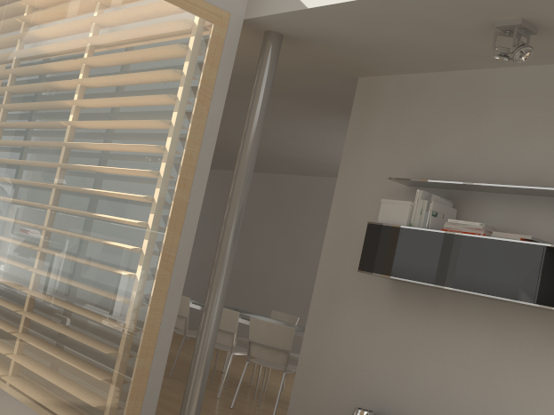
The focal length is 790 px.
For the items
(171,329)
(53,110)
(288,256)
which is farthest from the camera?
(288,256)

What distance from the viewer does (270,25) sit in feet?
15.8

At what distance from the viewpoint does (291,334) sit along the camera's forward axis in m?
6.72

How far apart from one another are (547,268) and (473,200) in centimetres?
82

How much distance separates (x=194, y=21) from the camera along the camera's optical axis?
15.0 feet

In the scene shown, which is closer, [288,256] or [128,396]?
[128,396]

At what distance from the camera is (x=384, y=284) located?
4969mm

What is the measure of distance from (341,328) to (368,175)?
1.03 metres

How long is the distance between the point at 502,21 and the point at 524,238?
42.9 inches

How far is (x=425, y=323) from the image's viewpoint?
467cm

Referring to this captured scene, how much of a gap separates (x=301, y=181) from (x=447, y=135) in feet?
22.1

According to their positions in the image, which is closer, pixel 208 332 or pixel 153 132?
pixel 153 132

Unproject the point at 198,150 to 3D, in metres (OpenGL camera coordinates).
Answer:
(-0.46, 0.34, -4.67)

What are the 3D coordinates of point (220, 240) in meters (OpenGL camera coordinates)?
(-0.34, -0.20, -4.82)

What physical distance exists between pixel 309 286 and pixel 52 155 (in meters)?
7.17

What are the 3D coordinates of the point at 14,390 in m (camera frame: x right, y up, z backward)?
(-1.35, -0.95, -4.05)

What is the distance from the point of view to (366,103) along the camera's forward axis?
17.8 ft

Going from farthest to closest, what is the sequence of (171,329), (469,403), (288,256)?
(288,256)
(171,329)
(469,403)

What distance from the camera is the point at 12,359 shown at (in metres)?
4.03

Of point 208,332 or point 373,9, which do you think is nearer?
point 373,9

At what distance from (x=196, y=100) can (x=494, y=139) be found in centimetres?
175

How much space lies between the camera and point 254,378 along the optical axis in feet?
29.7

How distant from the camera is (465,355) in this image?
442cm
